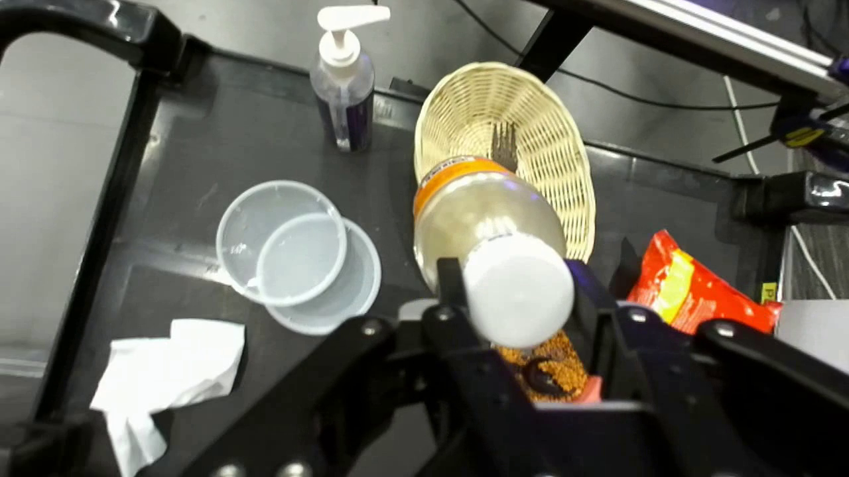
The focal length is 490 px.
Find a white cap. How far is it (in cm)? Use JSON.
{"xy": [517, 277], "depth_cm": 15.3}
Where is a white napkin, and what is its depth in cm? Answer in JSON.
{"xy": [172, 371], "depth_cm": 44.4}
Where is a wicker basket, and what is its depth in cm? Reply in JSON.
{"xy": [491, 93], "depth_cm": 48.8}
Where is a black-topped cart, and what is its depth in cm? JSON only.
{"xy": [222, 133], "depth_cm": 48.5}
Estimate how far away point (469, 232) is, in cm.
18.0
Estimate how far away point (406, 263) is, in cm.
48.9
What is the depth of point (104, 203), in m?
0.46
